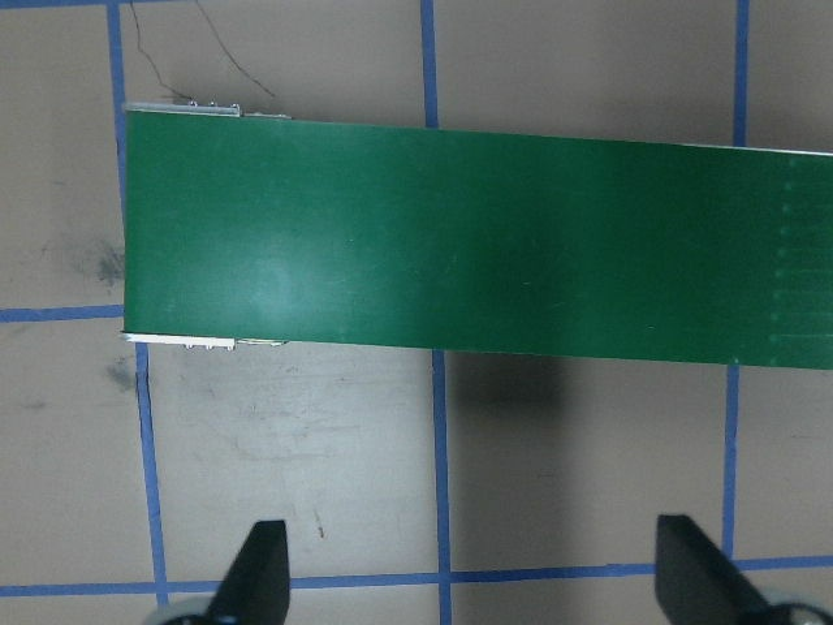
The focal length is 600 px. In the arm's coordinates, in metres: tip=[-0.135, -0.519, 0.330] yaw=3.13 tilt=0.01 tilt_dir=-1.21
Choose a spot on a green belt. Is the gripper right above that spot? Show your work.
Green belt: pixel (276, 228)
Going straight down, the gripper lands at: (436, 344)
Offset right in the picture ≈ -0.111 m
Offset up in the picture ≈ 0.093 m
Picture right, in the arm's axes = (cos(yaw), sin(yaw)) = (cos(3.13), sin(3.13)) = (-1.000, 0.012)
Picture up, in the arm's axes = (-sin(yaw), cos(yaw)) = (-0.012, -1.000)
Move = offset right · picture right + offset up · picture up = -0.111 · (-1.000, 0.012) + 0.093 · (-0.012, -1.000) = (0.110, -0.094) m
New position = tip + move = (-0.135, -0.519) + (0.110, -0.094) = (-0.025, -0.613) m
Distance to move = √(0.110² + (-0.094)²) = 0.145 m
Lined up (within 0.02 m)? 0.145 ≥ 0.02, so no
